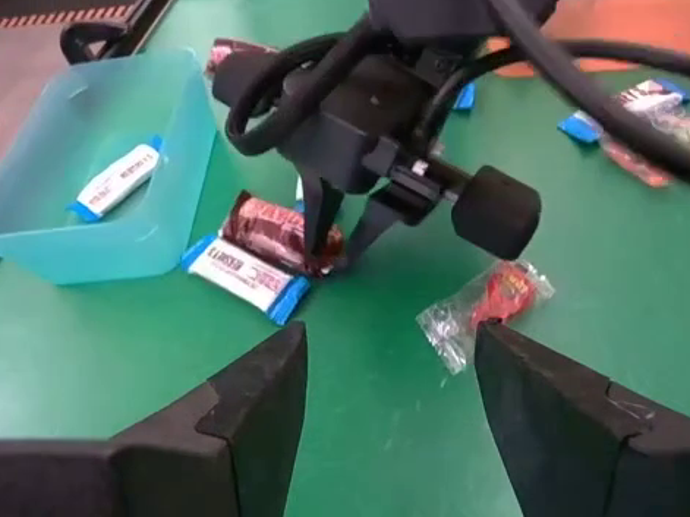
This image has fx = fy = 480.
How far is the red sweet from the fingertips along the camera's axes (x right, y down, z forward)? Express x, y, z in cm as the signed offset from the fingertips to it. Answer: 6.7, 0.6, 16.2
